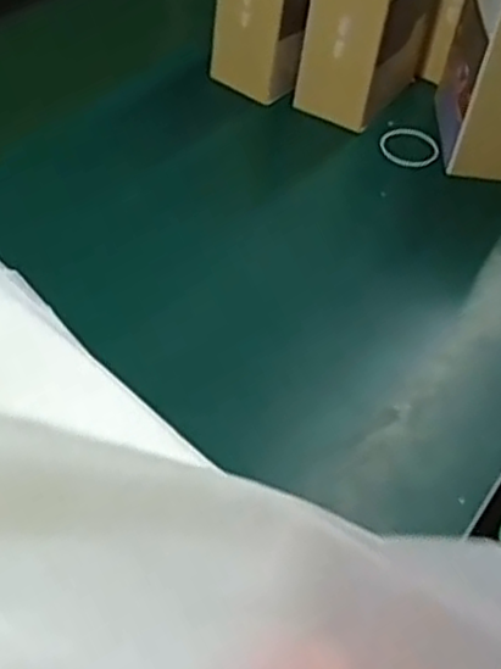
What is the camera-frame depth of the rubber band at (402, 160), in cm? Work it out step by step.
Opposite edges: (378, 148), (439, 148)
Physical size across the view ~ 5.0 cm
Size in the image = 439 - 378 = 61 px
Focal length ~ 870 px
Distance from the camera = focal length * physical size / size in the image = 870 * 5.0 / 61 = 71.3 cm
